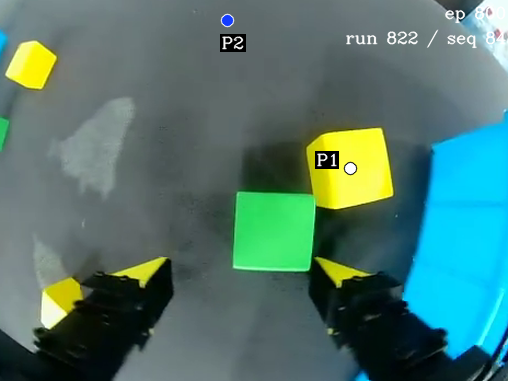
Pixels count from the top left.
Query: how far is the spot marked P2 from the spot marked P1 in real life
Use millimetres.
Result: 113 millimeters.
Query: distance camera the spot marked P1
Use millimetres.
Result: 83 millimeters.
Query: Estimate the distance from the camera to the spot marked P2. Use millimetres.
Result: 113 millimeters.
